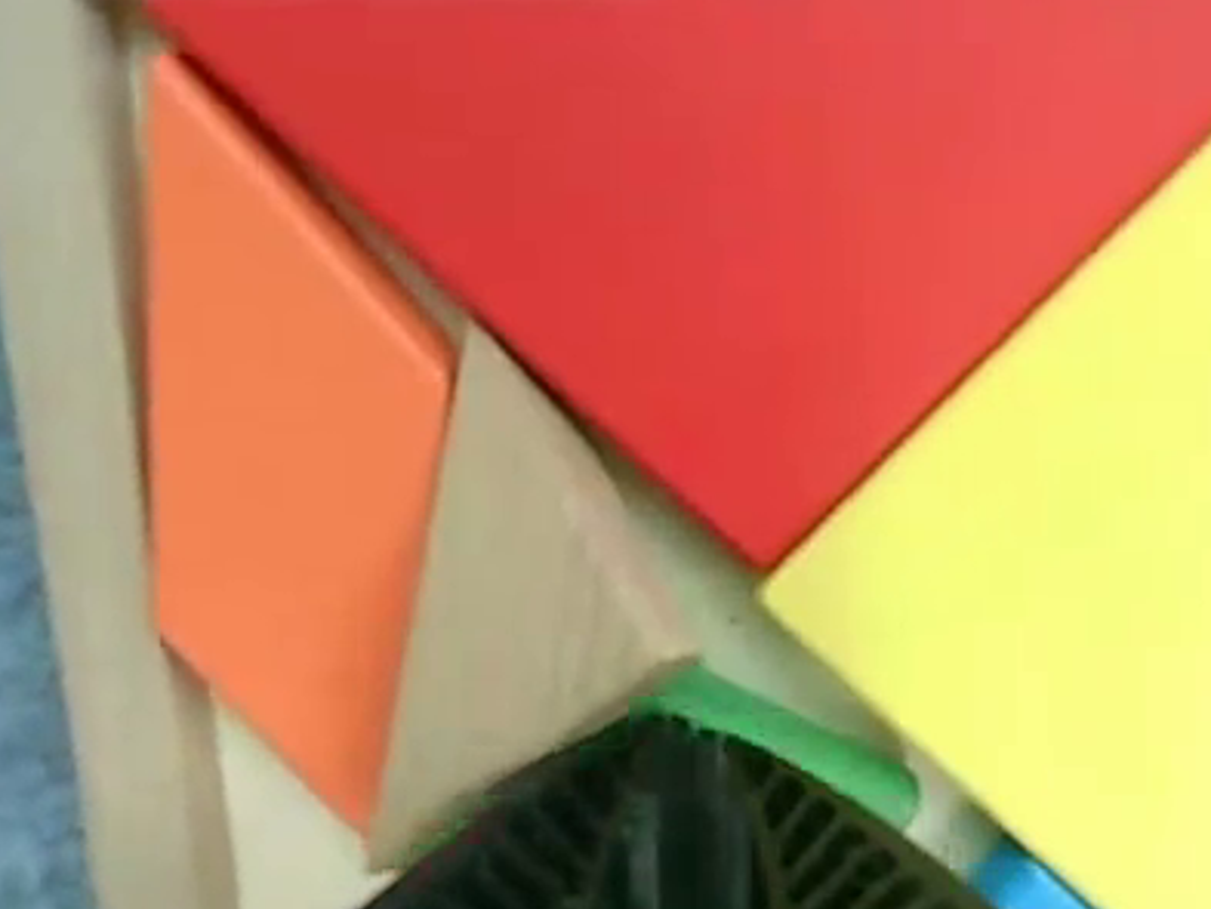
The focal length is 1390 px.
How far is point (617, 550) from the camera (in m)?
0.121
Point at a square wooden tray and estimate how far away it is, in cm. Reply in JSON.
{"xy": [63, 377], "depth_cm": 12.0}
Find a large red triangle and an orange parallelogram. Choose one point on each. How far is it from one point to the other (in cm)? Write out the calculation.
Large red triangle: at (753, 189), depth ~ 11.1 cm
Orange parallelogram: at (291, 472), depth ~ 11.9 cm
Offset across the image ~ 4.6 cm
Depth offset = 11.9 - 11.1 = 0.8 cm
Straight-line distance = sqrt(offset across the image**2 + depth offset**2) = sqrt(4.6**2 + 0.8**2) = 4.7 cm
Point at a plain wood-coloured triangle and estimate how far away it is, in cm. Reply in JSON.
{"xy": [519, 608], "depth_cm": 12.0}
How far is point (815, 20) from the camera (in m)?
0.109
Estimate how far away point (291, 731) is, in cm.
12.5
